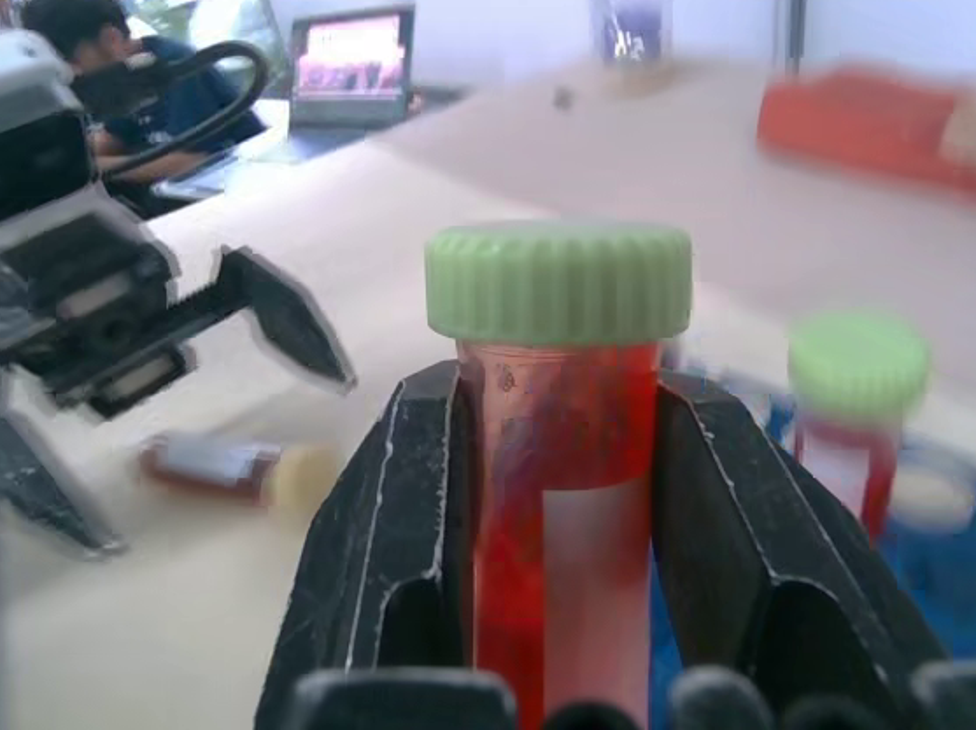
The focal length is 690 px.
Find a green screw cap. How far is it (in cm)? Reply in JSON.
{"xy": [537, 284], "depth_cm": 7.5}
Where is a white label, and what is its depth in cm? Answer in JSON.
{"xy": [841, 468], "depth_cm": 18.6}
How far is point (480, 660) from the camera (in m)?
0.09
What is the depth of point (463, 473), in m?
0.08
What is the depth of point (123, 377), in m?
0.24
